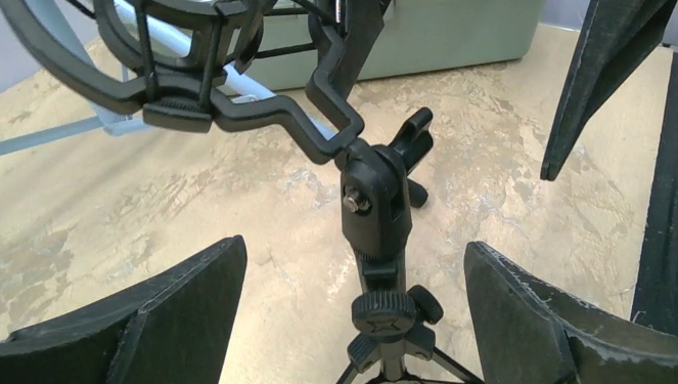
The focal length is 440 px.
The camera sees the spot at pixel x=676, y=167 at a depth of 14 inches.
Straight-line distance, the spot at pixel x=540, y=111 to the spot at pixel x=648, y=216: 6 inches.
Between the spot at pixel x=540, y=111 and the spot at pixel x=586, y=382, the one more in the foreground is the spot at pixel x=586, y=382.
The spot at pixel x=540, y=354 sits 3 inches from the camera.
